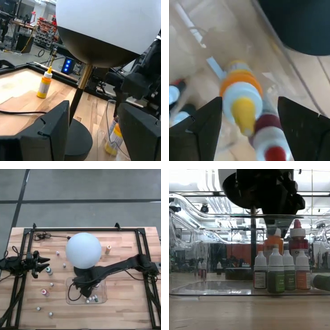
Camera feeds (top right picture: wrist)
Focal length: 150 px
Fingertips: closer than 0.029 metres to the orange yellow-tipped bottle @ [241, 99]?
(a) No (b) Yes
(b) Yes
